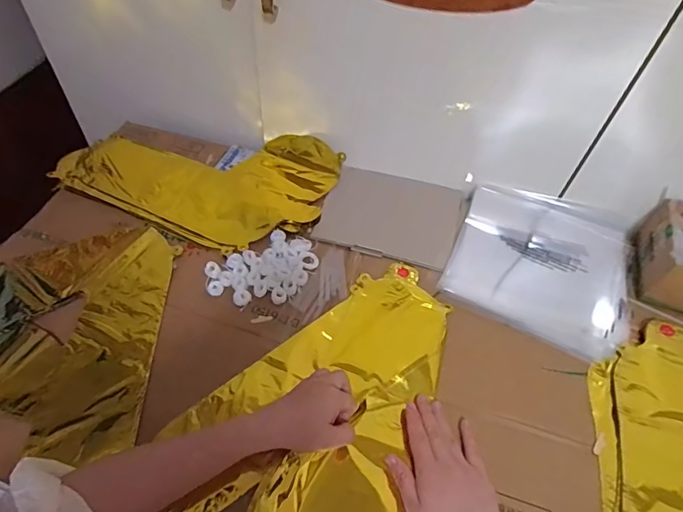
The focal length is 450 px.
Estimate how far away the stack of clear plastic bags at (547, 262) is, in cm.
60.1
